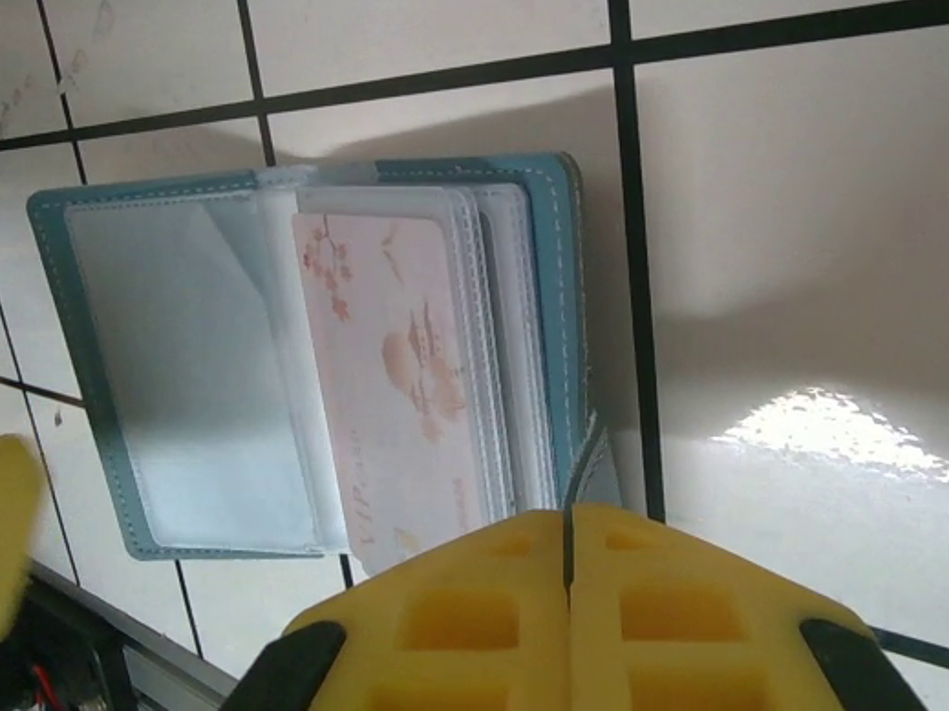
From the wrist camera view, how far is the card holder located at (308, 364) from the fingertips? (Unit: cm) Return JSON.
Answer: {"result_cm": 9.8}
From the wrist camera view, how far is the pale card located at (406, 382) from the fingertips? (Unit: cm) Return JSON.
Answer: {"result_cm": 5.8}
